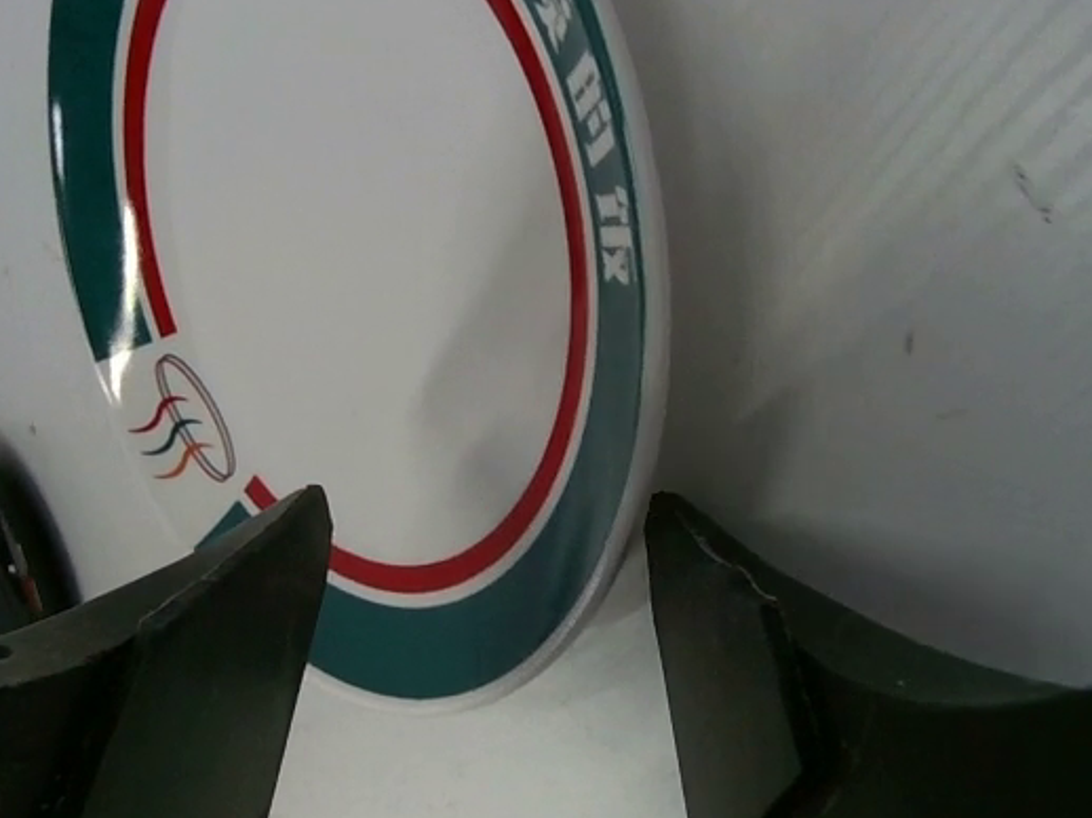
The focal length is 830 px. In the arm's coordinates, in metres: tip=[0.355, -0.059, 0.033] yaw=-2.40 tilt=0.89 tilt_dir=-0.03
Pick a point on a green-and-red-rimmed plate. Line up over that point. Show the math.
Green-and-red-rimmed plate: pixel (357, 188)
Where the gripper would land: (530, 495)
Gap right in the picture ≈ -0.053 m
Gap up in the picture ≈ 0.054 m
Picture right, in the arm's axes = (cos(yaw), sin(yaw)) = (cos(-2.40), sin(-2.40)) = (-0.737, -0.675)
Picture up, in the arm's axes = (-sin(yaw), cos(yaw)) = (0.675, -0.737)
Move = gap right × picture right + gap up × picture up = -0.053 × (-0.737, -0.675) + 0.054 × (0.675, -0.737) = (0.076, -0.004) m
Target = tip + move = (0.355, -0.059) + (0.076, -0.004) = (0.431, -0.063) m
Distance to move = √(0.076² + (-0.004)²) = 0.076 m
Lined up to begin with (within 0.02 m)? 0.076 ≥ 0.02, so no
